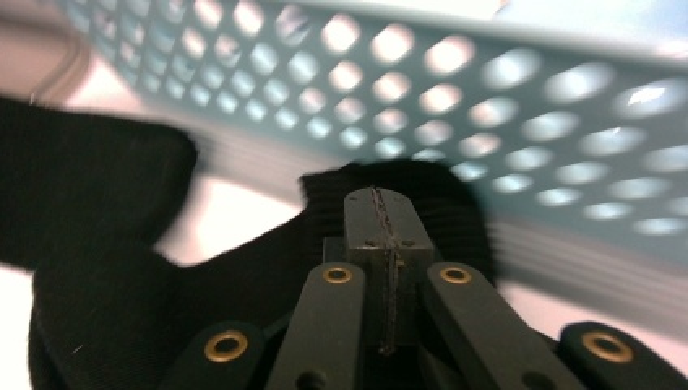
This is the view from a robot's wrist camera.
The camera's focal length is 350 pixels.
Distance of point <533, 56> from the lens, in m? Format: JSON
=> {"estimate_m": 0.078}
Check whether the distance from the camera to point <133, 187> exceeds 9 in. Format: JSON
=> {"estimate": false}
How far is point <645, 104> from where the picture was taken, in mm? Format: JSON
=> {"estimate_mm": 78}
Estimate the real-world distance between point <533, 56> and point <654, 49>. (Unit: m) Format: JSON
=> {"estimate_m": 0.021}
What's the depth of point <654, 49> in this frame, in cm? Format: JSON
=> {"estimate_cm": 6.8}
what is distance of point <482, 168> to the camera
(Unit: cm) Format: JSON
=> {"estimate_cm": 12.0}
